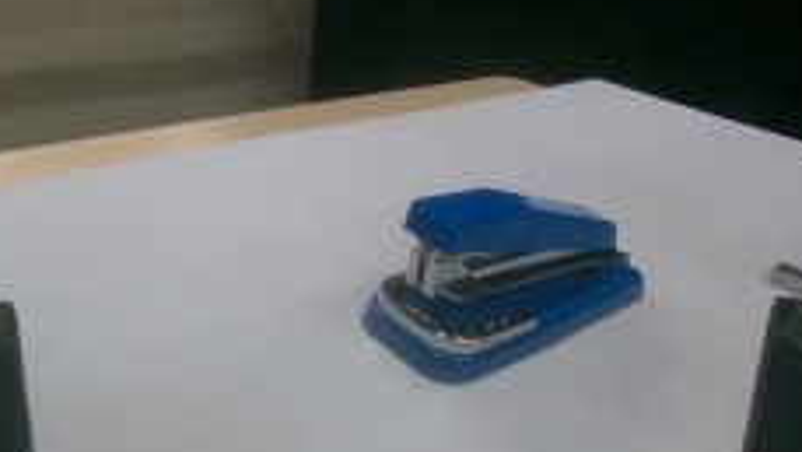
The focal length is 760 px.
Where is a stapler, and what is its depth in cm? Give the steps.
Pixel: (516, 275)
Opposite edges: (370, 328), (596, 216)
Span in the image = √((596 − 370)² + (328 − 216)²) = 252 px
True span ≈ 10.8 cm
Depth = focal length × true span / span in the image = 760 × 10.8 / 252 = 32.6 cm
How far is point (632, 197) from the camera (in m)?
0.464
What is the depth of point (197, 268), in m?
0.348
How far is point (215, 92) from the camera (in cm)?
183.3
